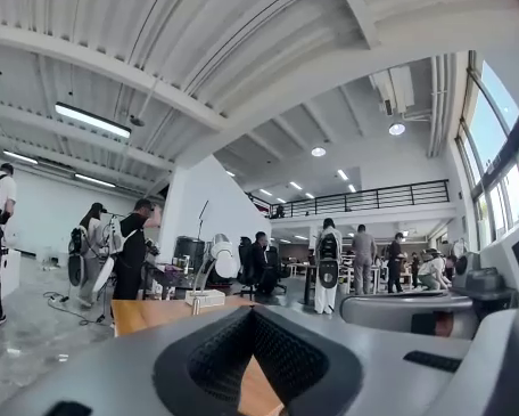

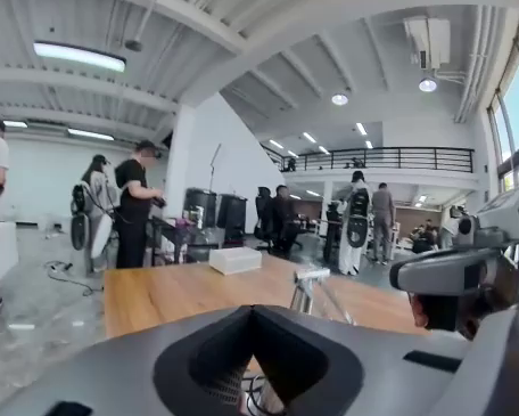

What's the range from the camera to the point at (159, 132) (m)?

~3.77 metres.

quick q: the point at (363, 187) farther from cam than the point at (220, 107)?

No.

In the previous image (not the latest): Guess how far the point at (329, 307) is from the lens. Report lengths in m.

~2.52 metres.

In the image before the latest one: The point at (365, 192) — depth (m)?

~6.46 metres.

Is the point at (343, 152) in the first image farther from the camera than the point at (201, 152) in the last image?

Yes.

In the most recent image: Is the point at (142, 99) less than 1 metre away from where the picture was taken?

No.

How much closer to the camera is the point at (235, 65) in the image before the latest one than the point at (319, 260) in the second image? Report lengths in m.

1.72 metres.

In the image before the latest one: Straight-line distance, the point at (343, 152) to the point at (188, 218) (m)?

~7.29 metres.

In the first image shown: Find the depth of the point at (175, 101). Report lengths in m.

~1.79 metres.

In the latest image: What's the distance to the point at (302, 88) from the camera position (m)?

~7.00 metres.

